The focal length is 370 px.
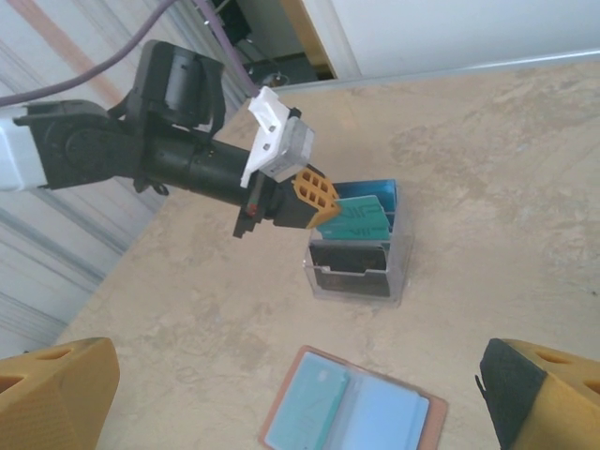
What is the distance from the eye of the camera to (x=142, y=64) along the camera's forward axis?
0.31m

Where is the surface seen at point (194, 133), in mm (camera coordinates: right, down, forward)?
(-97, -84, 347)

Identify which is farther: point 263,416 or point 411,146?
point 411,146

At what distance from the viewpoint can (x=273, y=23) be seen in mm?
2144

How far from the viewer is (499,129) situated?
0.47 meters

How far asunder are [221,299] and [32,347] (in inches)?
17.65

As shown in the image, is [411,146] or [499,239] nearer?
[499,239]

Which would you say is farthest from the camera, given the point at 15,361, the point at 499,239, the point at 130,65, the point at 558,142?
the point at 130,65

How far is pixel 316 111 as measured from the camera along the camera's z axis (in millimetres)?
715

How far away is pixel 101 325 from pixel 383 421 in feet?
1.66

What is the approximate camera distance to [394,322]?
0.38 meters

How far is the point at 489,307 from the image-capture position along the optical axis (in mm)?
347

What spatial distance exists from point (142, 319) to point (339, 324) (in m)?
0.34

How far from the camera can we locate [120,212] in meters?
0.78

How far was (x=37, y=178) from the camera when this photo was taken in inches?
11.12

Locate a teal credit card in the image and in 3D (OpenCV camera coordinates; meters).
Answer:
(314, 408), at (0.016, 0.181, 0.358)

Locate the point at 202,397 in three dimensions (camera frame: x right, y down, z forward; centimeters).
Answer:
(-11.3, 20.8, 43.6)

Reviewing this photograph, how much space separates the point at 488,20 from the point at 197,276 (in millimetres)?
619
